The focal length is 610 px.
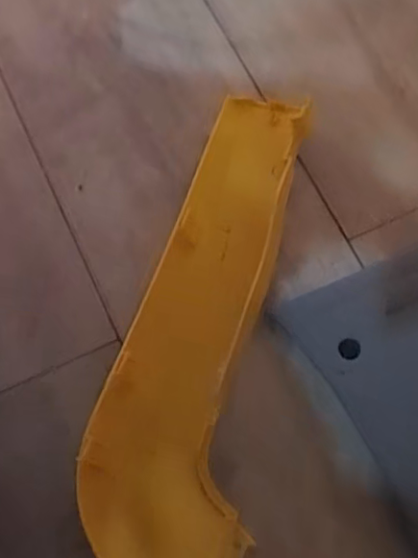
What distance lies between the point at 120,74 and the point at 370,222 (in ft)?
0.845

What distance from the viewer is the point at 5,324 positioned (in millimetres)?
481

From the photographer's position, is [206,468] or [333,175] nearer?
[206,468]

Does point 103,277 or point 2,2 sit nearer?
point 103,277

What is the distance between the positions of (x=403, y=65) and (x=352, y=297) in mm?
234

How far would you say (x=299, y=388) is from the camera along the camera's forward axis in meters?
0.453

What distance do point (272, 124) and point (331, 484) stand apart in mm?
293

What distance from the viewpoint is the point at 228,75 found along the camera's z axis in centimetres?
56.6

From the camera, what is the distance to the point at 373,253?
488mm

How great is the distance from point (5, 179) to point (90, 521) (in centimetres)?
29.2

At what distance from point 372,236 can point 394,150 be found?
0.288 ft

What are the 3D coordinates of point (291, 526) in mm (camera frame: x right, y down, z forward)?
(59, 177, 424)

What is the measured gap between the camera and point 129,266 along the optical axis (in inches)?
19.72

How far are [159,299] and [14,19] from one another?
30.9cm

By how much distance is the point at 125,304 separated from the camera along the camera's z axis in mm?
486

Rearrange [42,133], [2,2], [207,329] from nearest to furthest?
[207,329], [42,133], [2,2]

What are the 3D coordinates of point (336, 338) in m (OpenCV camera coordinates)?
(0.095, 0.044, 0.450)

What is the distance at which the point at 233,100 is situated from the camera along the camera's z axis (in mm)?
539

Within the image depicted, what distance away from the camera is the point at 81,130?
1.790 feet

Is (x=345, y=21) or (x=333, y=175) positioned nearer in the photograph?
(x=333, y=175)

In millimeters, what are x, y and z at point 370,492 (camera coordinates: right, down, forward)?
(114, 150, 418)

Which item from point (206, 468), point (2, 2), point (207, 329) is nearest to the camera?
point (206, 468)

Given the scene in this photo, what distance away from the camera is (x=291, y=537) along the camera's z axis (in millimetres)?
422
